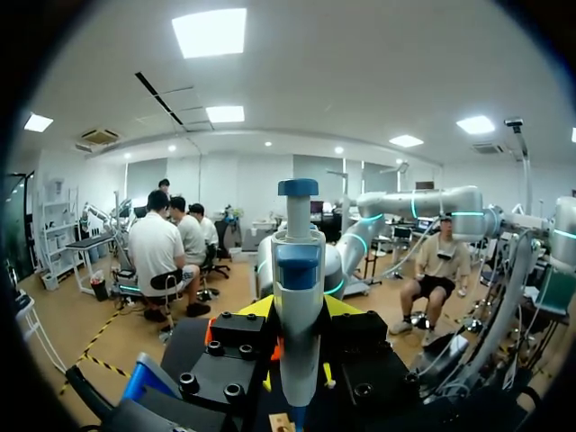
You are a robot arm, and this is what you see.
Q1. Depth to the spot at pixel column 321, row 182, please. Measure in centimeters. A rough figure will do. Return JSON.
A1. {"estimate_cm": 577}

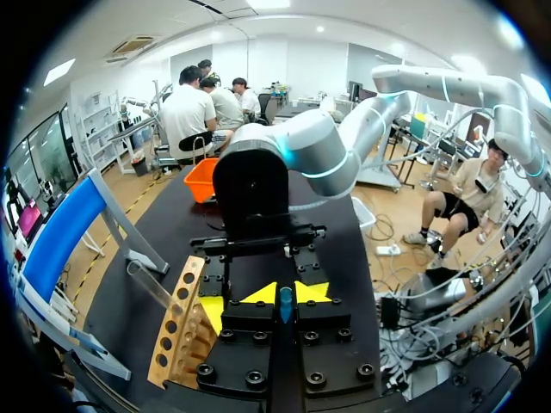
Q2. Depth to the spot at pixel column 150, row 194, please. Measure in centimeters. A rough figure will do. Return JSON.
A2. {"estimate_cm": 185}

